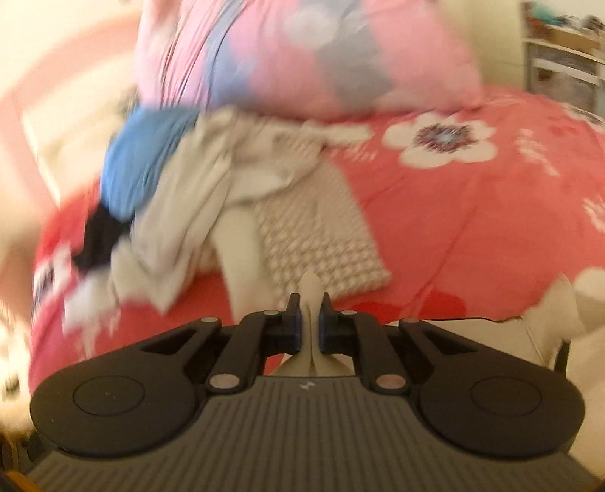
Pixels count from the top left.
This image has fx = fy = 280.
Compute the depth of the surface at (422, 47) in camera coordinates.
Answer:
46.7 cm
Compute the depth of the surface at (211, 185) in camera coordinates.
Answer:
31.9 cm
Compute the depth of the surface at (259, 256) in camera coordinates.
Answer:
28.6 cm
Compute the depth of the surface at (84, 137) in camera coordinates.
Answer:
72.6 cm
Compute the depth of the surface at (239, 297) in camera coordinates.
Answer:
26.5 cm
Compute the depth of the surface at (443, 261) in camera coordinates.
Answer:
28.6 cm
